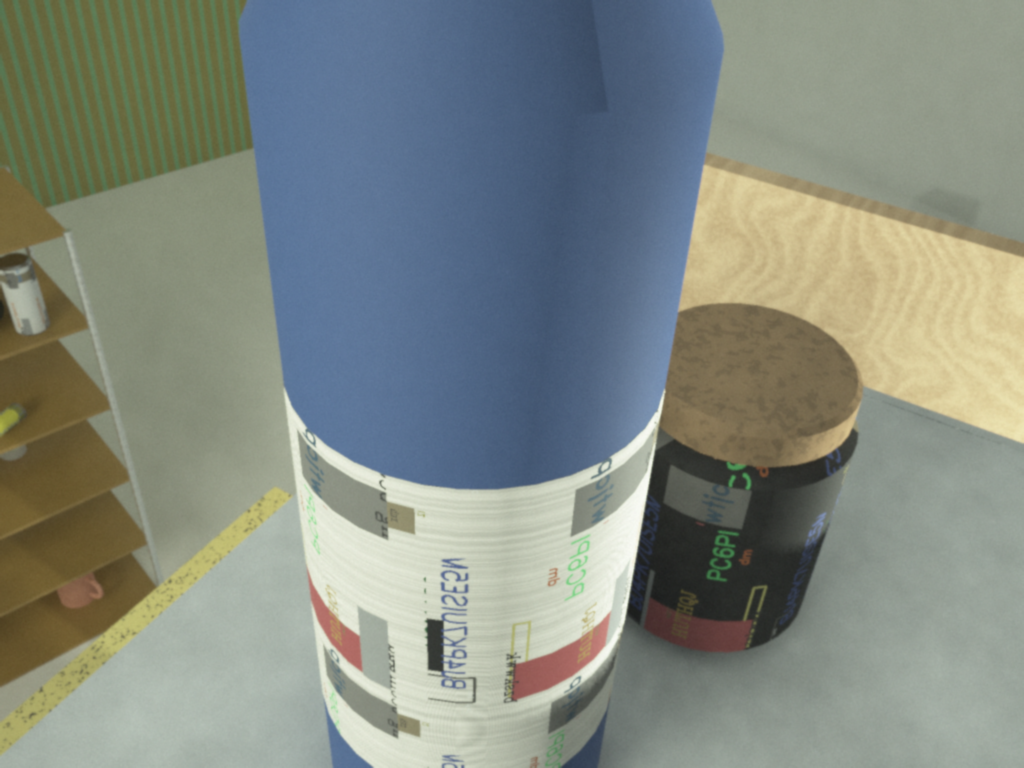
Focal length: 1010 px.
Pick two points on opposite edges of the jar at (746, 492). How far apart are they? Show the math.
Real span ≈ 12.0 cm
Opposite edges: (719, 651), (779, 310)
Apparent span = √((779 − 719)² + (651 − 310)²) = 346 px
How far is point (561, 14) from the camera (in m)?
0.150
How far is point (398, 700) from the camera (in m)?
0.249
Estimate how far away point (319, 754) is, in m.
0.322
